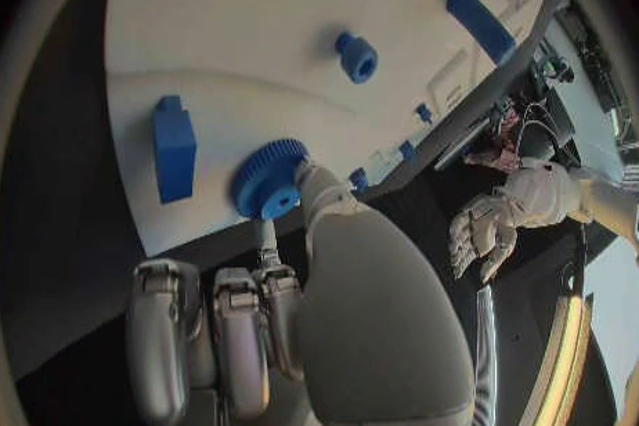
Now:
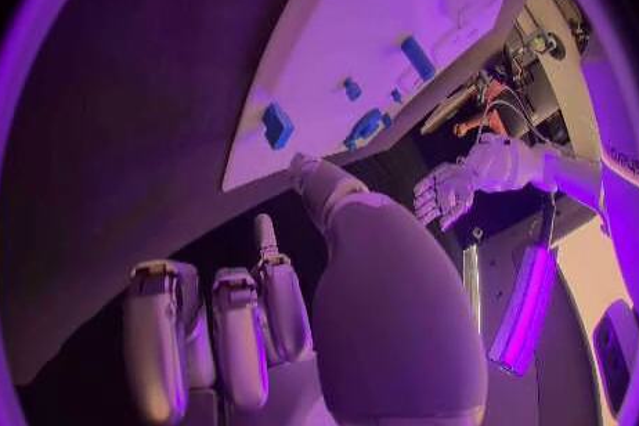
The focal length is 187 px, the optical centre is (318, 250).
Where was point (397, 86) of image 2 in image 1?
[426, 99]
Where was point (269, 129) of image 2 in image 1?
[161, 150]
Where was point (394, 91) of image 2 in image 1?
[421, 108]
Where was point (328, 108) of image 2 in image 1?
[317, 113]
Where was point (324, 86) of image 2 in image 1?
[293, 47]
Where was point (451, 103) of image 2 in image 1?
[466, 137]
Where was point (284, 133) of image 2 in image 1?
[173, 156]
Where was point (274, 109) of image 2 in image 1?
[166, 103]
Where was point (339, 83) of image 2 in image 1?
[331, 50]
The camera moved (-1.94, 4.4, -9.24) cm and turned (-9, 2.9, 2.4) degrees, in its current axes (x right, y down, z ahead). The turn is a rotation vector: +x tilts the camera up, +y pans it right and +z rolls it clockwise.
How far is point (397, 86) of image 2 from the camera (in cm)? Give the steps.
Same point in image 1: (426, 99)
Lens distortion: too large to triangulate
Estimated depth ≈ 23.5 cm
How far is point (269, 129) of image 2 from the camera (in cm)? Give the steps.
Same point in image 1: (161, 150)
Lens distortion: too large to triangulate
Estimated depth ≈ 13.3 cm
